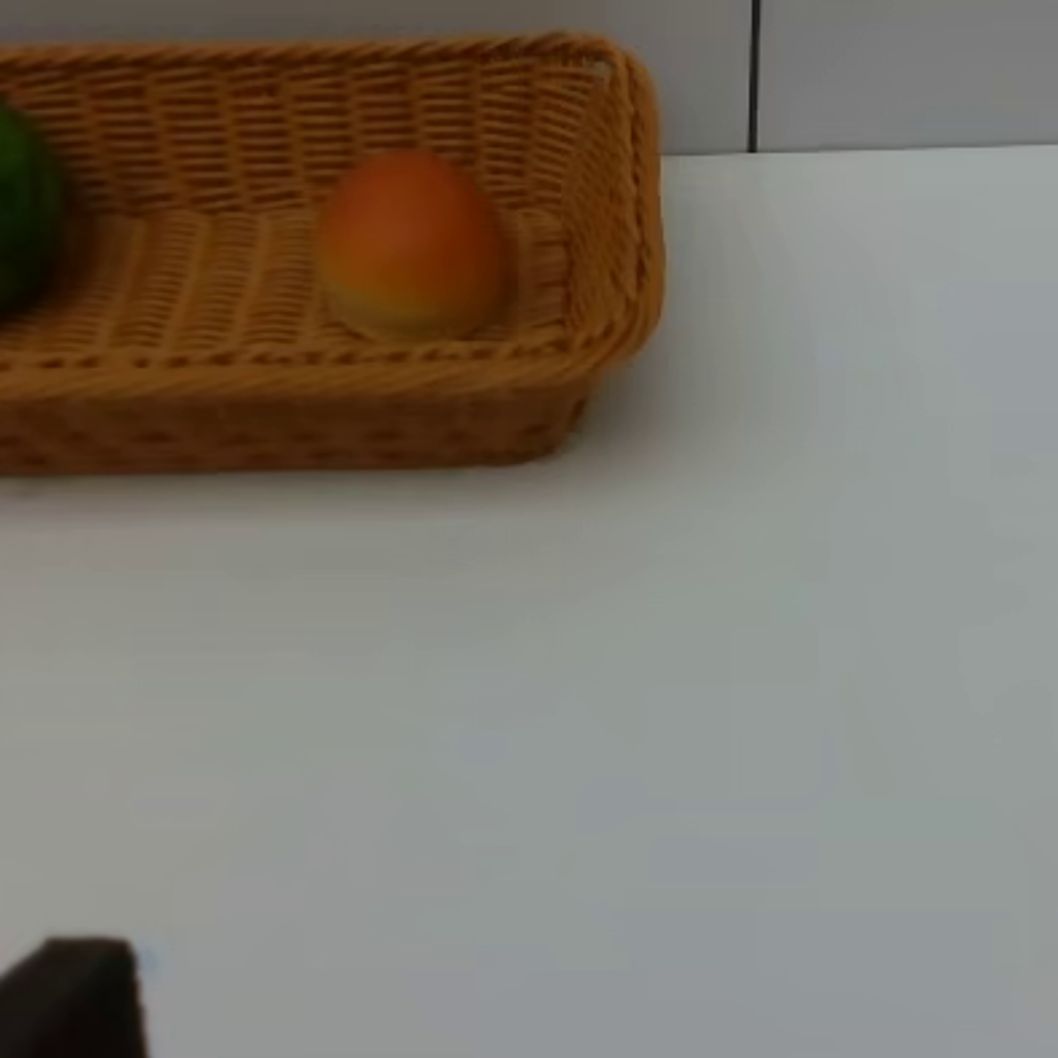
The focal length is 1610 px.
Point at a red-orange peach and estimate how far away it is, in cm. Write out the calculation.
Pixel: (412, 245)
Endpoints: (315, 244), (506, 244)
Size in the image = 506 − 315 = 191 px
Real size ≈ 6.5 cm
Distance = focal length × real size ÷ size in the image = 1610 × 6.5 ÷ 191 = 54.8 cm
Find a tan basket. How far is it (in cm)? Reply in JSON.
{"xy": [232, 396], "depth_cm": 48.3}
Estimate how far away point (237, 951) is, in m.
0.418
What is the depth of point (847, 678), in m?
0.475
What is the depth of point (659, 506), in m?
0.528
